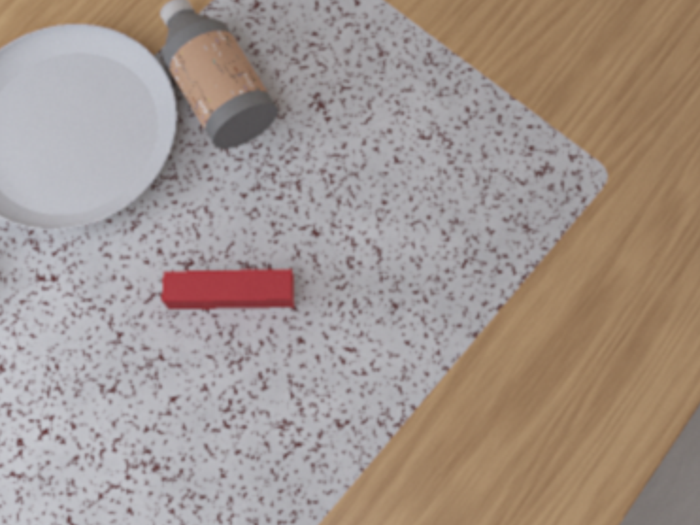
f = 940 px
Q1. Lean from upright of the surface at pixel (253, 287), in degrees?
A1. 90 deg

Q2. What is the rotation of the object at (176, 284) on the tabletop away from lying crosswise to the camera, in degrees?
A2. 1 deg

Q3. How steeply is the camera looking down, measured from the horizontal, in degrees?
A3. 74 deg

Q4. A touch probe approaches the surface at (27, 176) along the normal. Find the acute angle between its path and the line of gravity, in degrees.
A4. 0 deg

